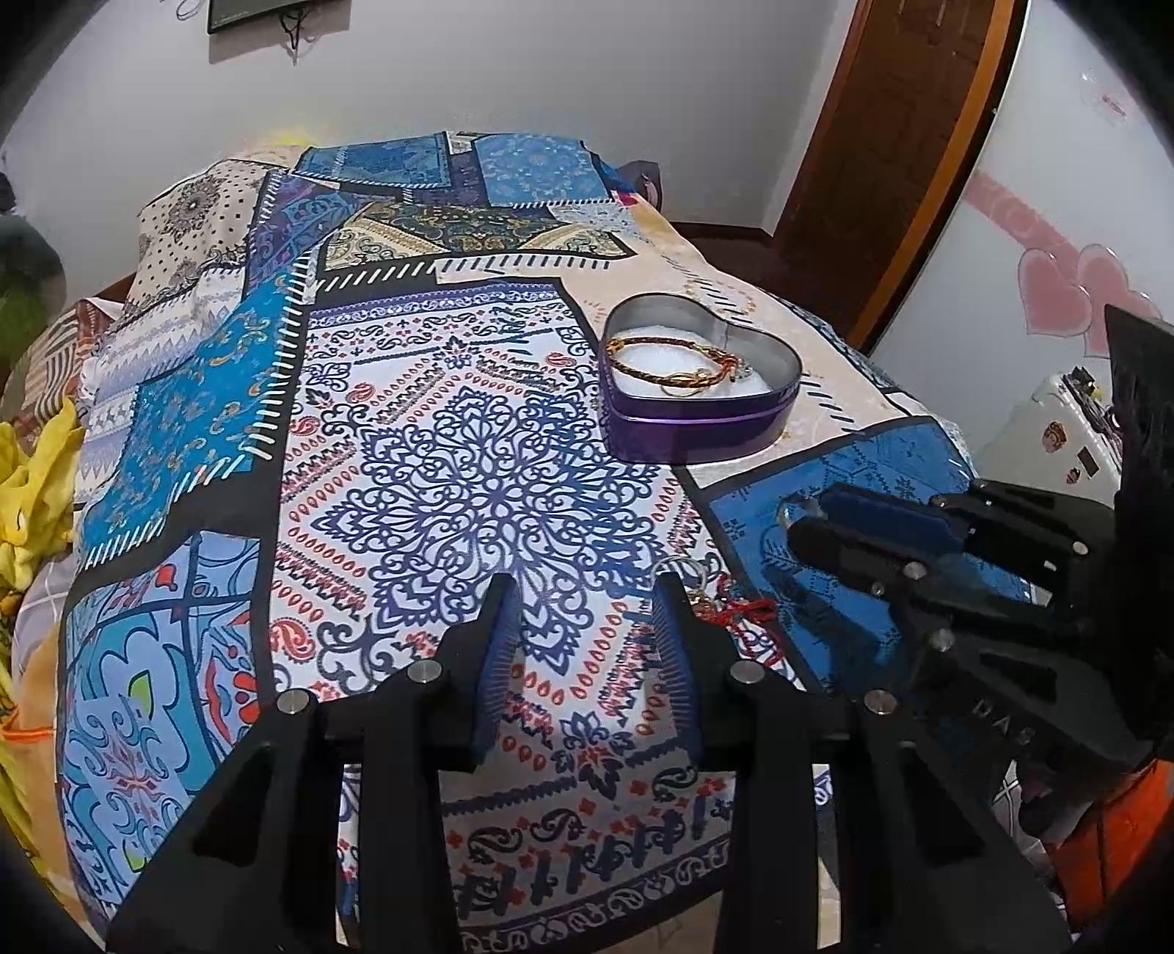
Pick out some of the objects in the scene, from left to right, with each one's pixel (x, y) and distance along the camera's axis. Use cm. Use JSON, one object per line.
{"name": "purple heart-shaped tin", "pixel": [668, 430], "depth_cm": 18.3}
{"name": "red and gold bracelet", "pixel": [729, 364], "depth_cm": 20.3}

